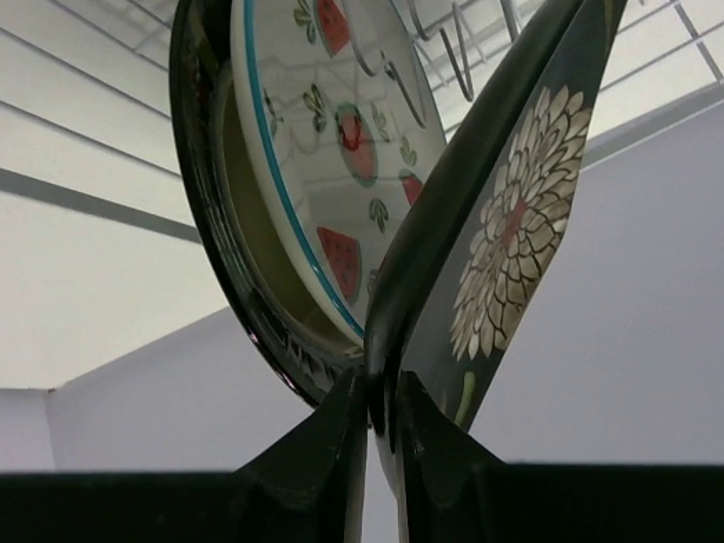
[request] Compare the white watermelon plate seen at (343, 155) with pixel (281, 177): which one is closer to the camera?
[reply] pixel (281, 177)
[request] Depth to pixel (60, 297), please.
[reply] 53.2 cm
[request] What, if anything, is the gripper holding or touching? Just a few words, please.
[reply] A dark dish with a flower design
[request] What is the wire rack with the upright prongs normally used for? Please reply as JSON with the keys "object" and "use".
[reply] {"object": "wire rack", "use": "holding dishes upright to dry or store them"}
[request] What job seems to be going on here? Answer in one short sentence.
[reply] The gripper seems to be putting a dish into a rack or taking one out.
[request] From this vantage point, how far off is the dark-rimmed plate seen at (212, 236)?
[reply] 16.6 cm
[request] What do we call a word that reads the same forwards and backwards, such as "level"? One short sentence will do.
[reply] A word that reads the same in both directions is called a palindrome.
